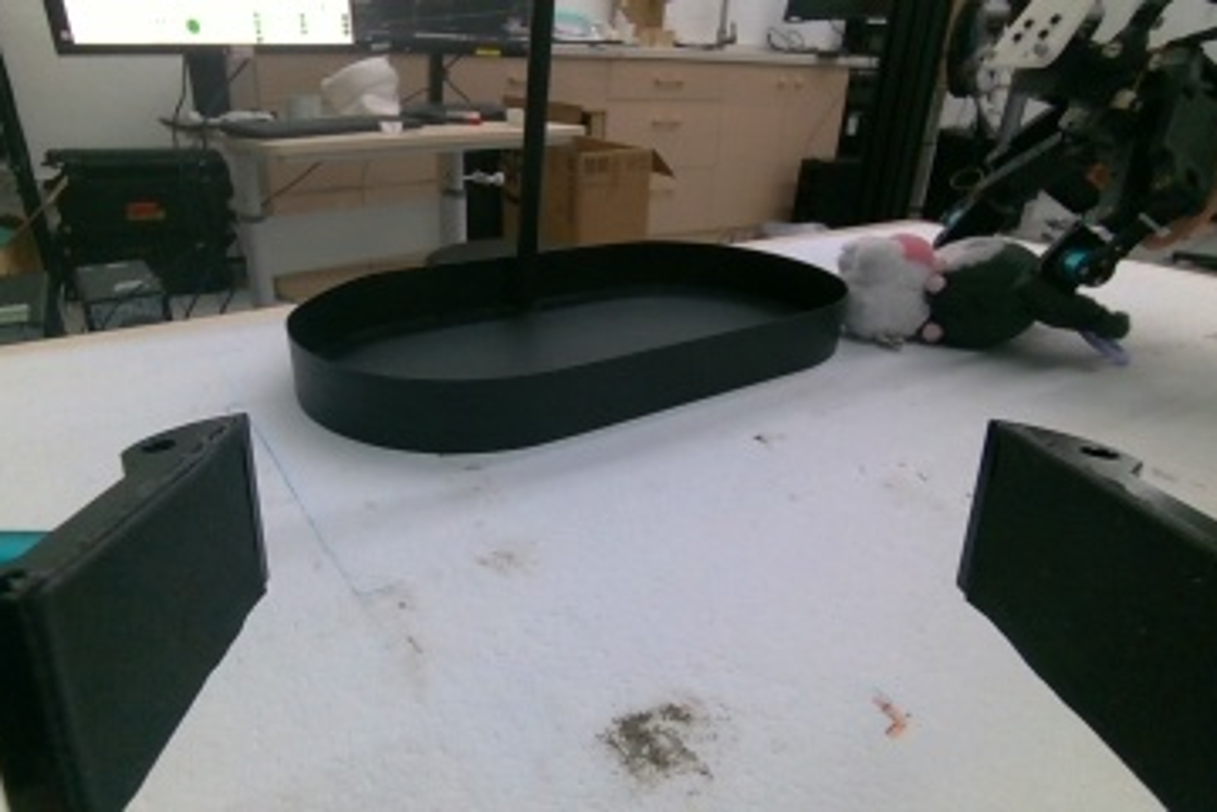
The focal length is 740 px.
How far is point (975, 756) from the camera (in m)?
0.16
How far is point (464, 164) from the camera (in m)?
2.27
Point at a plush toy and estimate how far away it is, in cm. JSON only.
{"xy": [961, 296], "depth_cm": 37.6}
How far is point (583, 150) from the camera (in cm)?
221.2
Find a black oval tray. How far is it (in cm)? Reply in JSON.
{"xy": [515, 350], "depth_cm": 37.1}
